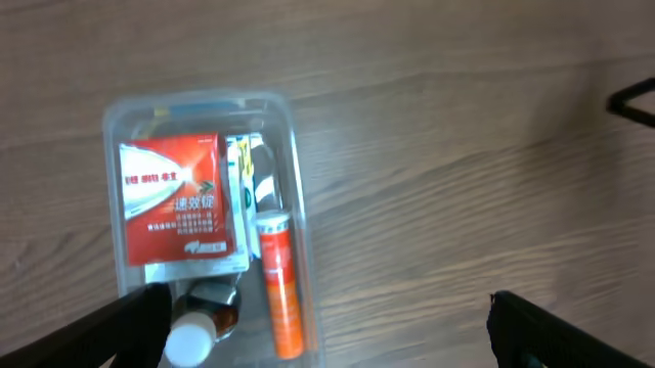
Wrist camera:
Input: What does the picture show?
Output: A clear plastic bin holding a red and white box, an orange tube, a small dark bottle and other packets sits on a wood-grain surface, with black gripper fingers at the bottom edge.
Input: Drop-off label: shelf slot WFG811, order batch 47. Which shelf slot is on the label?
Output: The shelf slot is WFG811.
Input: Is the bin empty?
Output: No, it holds several items.
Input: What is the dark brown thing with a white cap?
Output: A small bottle.
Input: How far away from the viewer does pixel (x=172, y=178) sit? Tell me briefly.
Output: 22.8 centimeters or so.
